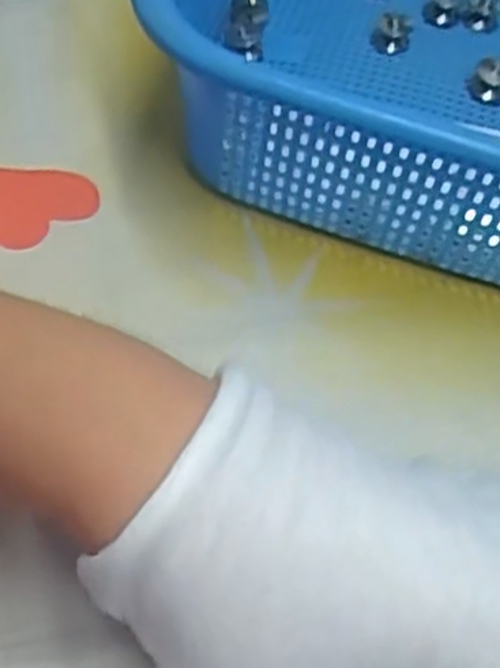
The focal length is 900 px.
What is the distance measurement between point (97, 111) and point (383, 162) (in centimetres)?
12.0

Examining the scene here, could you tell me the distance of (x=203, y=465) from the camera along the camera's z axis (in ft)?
0.569

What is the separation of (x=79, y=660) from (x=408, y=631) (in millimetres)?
94

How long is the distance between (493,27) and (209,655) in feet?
0.954

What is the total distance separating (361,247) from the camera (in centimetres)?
31.0

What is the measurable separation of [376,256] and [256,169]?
0.051 meters

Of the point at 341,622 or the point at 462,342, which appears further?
the point at 462,342

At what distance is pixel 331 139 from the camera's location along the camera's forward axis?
268 mm

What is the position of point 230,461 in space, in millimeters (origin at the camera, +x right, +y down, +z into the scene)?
(-4, 25, 177)

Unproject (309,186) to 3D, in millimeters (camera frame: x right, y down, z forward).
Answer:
(19, -47, 290)

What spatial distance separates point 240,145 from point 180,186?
4.1 cm

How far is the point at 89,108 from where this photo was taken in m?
0.332

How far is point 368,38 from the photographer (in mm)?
361

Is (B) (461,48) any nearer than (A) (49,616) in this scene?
No

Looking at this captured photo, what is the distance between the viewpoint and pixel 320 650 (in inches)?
6.70

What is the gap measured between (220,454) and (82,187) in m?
0.167

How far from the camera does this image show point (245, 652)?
17.1 cm

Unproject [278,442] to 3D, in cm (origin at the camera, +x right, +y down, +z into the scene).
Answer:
(0.6, 2.3, 18.7)

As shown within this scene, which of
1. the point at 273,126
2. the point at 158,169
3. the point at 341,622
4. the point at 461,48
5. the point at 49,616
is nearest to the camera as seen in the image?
the point at 341,622

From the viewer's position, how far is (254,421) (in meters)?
0.188

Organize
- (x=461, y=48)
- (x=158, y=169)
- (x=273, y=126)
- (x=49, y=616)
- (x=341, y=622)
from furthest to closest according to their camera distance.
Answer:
(x=461, y=48) > (x=158, y=169) > (x=273, y=126) > (x=49, y=616) > (x=341, y=622)

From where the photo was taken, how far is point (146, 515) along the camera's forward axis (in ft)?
0.555
